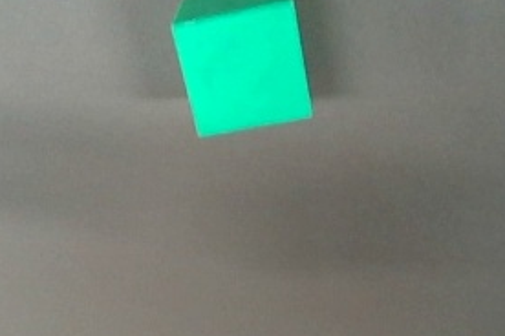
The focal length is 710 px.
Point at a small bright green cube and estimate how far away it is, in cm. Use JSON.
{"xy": [236, 33], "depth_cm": 19.7}
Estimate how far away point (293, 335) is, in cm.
29.7
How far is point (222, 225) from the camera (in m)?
0.270
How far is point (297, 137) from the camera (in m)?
0.249
